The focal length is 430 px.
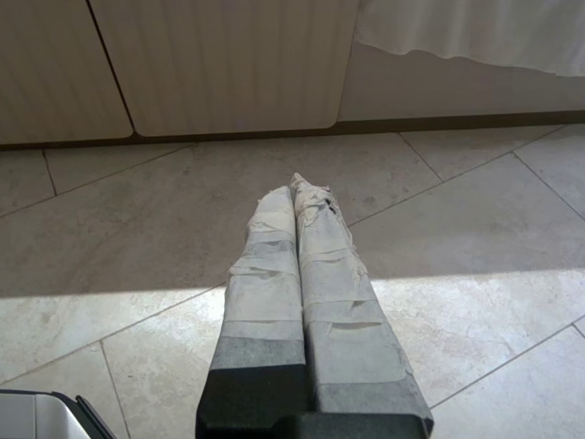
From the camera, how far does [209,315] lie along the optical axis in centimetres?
74.3

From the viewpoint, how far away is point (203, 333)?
2.384 feet

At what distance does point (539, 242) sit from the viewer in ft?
2.839

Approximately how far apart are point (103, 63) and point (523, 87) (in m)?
0.815

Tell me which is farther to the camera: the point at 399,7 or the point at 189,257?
the point at 189,257

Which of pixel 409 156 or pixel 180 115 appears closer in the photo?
pixel 180 115

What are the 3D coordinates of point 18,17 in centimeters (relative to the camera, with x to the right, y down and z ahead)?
(-42.5, -31.4, 63.6)

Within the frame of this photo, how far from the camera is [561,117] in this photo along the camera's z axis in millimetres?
1016

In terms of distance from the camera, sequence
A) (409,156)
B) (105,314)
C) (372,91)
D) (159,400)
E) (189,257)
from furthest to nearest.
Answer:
(409,156) > (372,91) > (189,257) > (105,314) > (159,400)

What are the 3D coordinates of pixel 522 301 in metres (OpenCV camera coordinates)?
(0.406, 0.145, 0.796)

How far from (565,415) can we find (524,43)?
62.6cm

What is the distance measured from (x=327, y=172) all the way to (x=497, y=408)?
0.519 metres

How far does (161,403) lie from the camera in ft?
2.170

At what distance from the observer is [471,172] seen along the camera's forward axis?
0.949m

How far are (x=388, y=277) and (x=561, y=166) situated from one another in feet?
1.605

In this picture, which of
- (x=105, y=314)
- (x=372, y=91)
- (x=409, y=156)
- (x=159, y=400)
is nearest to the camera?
(x=159, y=400)

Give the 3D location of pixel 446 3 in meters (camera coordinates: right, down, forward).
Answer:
(0.248, -0.349, 0.717)

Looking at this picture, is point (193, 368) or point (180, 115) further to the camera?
point (180, 115)

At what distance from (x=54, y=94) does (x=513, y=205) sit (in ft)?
3.025

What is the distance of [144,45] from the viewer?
70.4 centimetres

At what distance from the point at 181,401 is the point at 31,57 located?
624 mm

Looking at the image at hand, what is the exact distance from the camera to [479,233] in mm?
866

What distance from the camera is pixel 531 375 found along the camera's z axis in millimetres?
723
